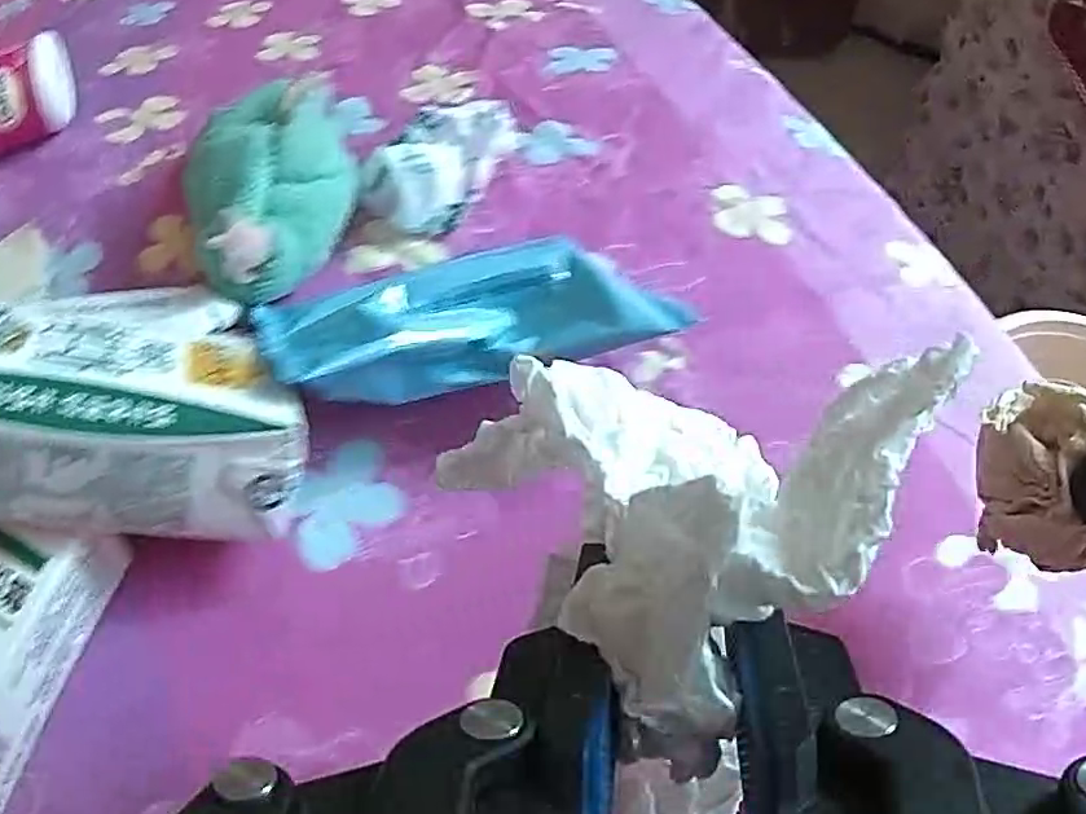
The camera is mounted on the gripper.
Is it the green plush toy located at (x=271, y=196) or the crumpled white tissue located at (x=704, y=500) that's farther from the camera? the green plush toy
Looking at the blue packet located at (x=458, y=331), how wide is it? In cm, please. approximately 3.6 centimetres
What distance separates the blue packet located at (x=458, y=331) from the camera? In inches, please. approximately 8.3 inches
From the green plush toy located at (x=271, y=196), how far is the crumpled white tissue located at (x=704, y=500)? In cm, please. approximately 20.3 centimetres
